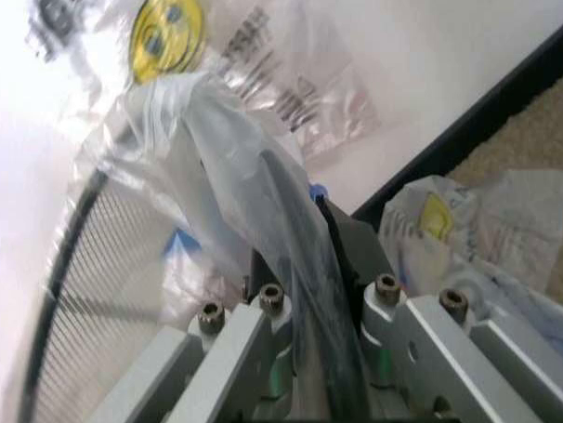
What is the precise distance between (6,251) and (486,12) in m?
0.730

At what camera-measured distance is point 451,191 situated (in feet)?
1.234

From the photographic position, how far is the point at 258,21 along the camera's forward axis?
10.68 inches

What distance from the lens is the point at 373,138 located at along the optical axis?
0.435 metres

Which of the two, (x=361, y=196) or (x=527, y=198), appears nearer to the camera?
(x=527, y=198)

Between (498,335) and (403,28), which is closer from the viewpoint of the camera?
(498,335)

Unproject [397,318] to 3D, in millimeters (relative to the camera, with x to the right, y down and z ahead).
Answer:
(32, 22, 83)

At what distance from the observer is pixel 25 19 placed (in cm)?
31.1

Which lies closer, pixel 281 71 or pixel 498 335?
pixel 498 335

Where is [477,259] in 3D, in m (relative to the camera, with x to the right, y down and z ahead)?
(0.196, 0.036, 0.305)

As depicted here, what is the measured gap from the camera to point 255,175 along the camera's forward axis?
0.111m

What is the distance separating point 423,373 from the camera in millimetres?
73

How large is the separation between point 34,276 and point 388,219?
566 mm

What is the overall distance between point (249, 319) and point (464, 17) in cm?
42.4

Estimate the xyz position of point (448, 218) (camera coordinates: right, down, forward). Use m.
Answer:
(0.189, 0.006, 0.345)

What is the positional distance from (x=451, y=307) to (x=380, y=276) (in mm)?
20

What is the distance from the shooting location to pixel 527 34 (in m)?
0.388

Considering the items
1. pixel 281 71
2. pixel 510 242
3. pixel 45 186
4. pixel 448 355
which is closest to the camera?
pixel 448 355

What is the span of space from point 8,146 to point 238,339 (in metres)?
0.488

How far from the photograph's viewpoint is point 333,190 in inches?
18.29

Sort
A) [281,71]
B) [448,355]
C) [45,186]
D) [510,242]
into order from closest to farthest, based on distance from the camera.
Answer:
[448,355]
[281,71]
[510,242]
[45,186]

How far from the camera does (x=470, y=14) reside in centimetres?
37.2

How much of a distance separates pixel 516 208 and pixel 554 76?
16.2cm
